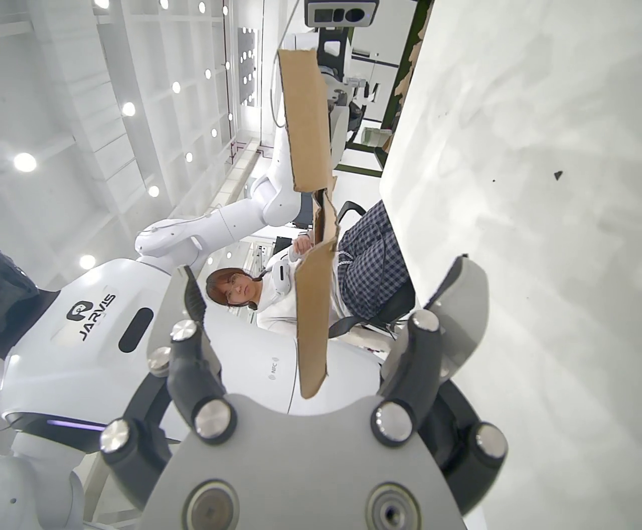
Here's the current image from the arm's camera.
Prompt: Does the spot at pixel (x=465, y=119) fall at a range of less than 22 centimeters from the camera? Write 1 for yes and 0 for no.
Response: 0

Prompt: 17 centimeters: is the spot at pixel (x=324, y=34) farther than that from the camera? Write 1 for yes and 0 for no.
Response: 1

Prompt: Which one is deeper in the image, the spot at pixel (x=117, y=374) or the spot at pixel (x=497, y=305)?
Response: the spot at pixel (x=117, y=374)

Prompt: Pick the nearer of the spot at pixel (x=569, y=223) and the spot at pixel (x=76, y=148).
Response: the spot at pixel (x=569, y=223)

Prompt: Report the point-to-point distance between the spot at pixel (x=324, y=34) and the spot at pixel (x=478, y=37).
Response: 22.5 centimeters

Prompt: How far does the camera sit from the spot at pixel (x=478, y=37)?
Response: 29.9 centimeters

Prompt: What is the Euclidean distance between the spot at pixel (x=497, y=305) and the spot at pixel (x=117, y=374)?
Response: 47.3 centimeters

